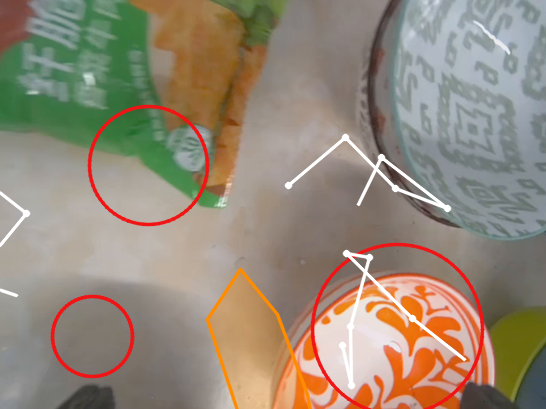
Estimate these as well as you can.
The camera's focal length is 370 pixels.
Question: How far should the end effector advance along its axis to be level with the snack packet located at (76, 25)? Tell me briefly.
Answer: About 80 millimeters along the axis.

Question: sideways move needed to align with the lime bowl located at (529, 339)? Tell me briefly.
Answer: Roughly 143 millimeters right.

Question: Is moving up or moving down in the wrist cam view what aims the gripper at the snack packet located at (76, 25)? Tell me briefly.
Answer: Shift up, then it points at the snack packet located at (76, 25).

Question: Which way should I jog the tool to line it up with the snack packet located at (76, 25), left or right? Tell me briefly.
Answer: Left, as far as I can tell.

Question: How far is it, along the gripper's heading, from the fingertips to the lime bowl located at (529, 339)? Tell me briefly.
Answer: Looks like 85 millimeters.

